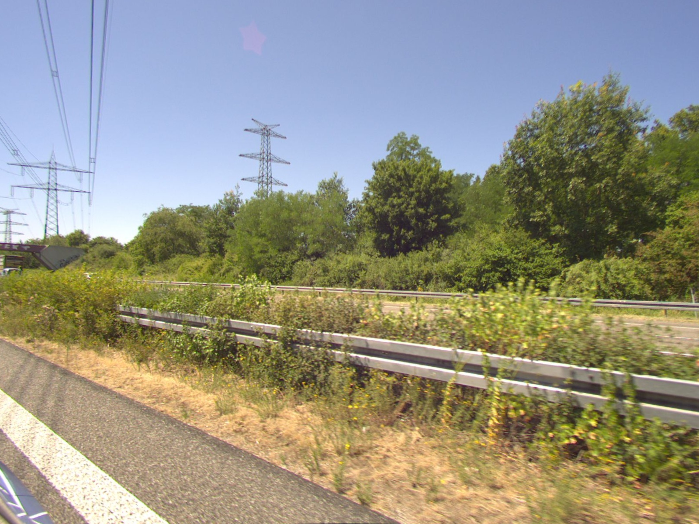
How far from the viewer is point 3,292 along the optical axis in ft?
44.2

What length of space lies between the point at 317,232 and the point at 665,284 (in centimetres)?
2414

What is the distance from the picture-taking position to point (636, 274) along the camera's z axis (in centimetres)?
2164

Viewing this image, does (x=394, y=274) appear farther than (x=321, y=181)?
No

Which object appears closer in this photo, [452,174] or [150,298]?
[150,298]

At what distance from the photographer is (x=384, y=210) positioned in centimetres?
3242

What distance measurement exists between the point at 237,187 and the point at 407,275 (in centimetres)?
3032

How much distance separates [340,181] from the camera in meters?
43.7

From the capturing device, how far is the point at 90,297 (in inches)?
359

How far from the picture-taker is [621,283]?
21116mm

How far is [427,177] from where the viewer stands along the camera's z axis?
3242 cm

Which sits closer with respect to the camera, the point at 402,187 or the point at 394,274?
the point at 394,274

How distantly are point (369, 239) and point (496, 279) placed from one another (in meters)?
14.6

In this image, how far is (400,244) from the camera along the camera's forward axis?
32.9m

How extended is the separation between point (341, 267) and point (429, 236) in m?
7.06

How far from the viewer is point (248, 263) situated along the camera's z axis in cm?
4207

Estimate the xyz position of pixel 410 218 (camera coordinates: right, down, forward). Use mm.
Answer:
(4477, -3085, 31966)

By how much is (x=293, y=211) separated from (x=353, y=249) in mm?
8709

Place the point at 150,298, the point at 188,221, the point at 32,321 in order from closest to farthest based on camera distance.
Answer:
the point at 150,298 → the point at 32,321 → the point at 188,221

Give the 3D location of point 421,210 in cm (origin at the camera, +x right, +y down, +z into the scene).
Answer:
(525, -366, 3181)

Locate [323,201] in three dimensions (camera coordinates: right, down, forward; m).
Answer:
(-2.50, -5.67, 41.58)

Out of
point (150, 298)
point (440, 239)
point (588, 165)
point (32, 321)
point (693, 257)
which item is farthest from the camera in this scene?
point (440, 239)

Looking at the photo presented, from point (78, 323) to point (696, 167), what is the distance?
33.0 meters
